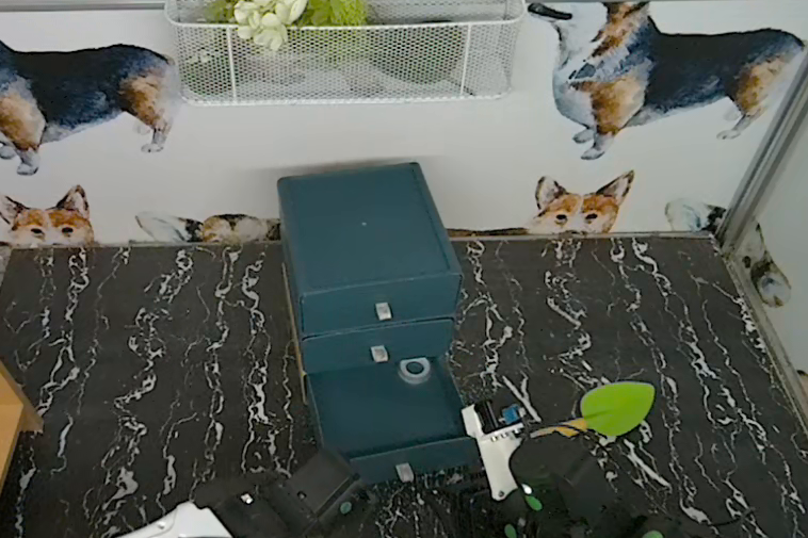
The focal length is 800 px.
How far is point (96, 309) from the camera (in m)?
1.163
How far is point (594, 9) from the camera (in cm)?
100.0
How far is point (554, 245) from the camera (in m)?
1.247
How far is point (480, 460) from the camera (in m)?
0.751
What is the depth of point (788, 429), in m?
1.029
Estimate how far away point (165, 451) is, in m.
1.010
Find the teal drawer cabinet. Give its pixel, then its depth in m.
(372, 273), 0.893 m
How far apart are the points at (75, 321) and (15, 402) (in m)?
0.219
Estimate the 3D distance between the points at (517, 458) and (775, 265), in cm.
75.5
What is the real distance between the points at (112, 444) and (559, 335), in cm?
63.2
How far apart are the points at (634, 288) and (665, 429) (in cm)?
24.5
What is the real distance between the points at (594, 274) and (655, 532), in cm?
64.7
